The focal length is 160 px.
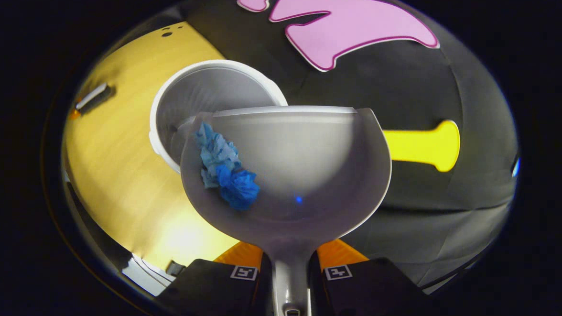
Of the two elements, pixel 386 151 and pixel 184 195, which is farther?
pixel 184 195

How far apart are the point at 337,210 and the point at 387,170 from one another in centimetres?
6.8

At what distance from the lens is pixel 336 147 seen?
0.17 meters

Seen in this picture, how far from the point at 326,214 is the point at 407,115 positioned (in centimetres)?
26.6

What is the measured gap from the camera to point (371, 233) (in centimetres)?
42.0

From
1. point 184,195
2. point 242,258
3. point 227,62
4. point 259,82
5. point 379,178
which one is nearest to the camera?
point 242,258

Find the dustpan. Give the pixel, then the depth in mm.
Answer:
[307, 172], 167 mm

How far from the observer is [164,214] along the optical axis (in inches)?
11.80

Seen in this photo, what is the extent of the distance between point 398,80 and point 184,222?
0.62 meters

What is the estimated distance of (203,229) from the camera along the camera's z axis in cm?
36.9

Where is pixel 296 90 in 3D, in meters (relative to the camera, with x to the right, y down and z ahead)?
(0.038, -0.203, 0.368)

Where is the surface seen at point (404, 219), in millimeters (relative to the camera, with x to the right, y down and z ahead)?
(440, 248, 369)

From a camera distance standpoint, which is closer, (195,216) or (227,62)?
(227,62)

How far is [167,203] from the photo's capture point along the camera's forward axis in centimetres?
31.2

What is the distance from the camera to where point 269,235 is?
117 mm

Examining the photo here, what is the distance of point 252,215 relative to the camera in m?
0.15

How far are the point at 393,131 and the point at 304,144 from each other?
0.23 metres

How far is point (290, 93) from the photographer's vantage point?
0.39m
